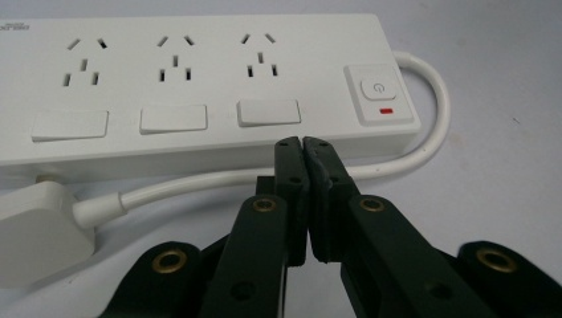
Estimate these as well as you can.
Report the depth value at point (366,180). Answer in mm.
147

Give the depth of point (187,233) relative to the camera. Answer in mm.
127

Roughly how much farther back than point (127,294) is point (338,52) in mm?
105

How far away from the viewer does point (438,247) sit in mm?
136

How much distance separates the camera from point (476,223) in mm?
145

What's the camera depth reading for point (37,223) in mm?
99

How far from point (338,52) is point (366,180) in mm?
70

